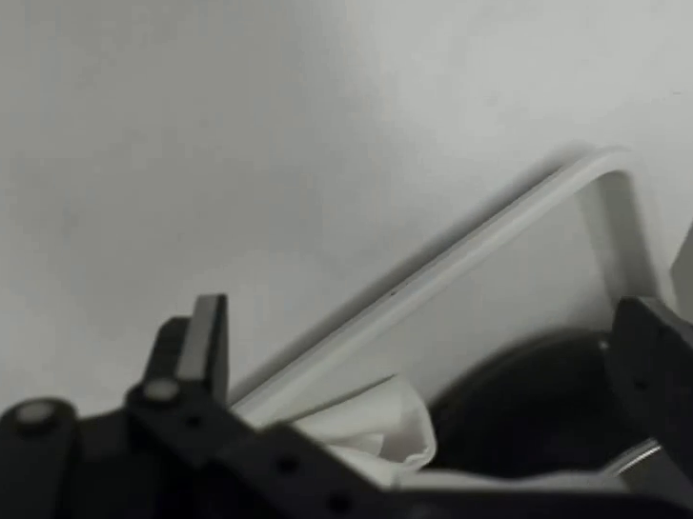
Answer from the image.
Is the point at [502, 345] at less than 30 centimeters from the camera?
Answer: No.
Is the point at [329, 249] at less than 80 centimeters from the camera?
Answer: Yes.
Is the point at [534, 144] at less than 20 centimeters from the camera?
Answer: No.
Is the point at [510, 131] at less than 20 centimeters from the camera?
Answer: No.
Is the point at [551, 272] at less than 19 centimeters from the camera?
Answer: No.
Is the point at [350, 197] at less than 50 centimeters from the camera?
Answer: Yes.
